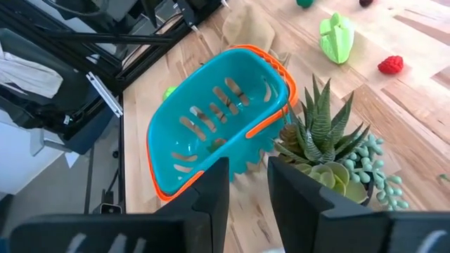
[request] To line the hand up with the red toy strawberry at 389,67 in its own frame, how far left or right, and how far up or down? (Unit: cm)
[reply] right by 19.7cm, then up by 2.6cm
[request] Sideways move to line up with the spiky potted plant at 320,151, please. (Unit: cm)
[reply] right by 7.7cm
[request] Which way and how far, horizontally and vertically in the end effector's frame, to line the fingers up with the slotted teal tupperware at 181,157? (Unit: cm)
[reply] left by 9.5cm, then down by 13.6cm
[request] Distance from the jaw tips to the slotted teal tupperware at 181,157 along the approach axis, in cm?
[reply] 26.1cm
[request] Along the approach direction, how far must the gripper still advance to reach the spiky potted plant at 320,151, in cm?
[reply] 10.1cm
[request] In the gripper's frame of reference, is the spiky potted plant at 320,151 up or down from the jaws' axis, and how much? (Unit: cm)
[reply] down by 4.3cm
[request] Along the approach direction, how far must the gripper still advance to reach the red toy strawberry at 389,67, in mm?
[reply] 206mm
